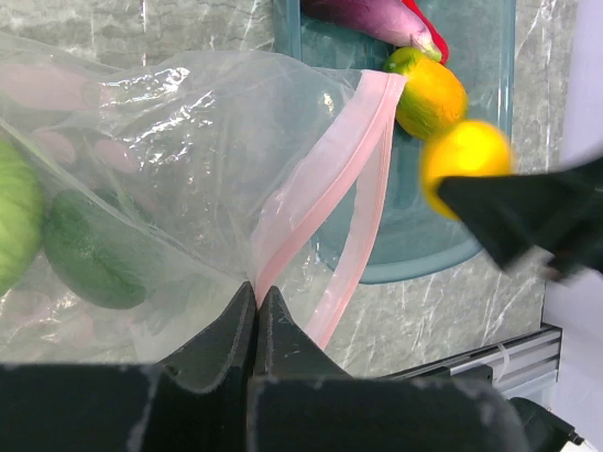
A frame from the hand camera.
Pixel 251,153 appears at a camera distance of 0.33 m.
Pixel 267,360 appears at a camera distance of 0.08 m.
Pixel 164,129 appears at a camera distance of 0.33 m.
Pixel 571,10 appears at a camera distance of 0.62 m.
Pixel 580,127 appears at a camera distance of 0.67 m.
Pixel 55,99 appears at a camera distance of 0.29 m.
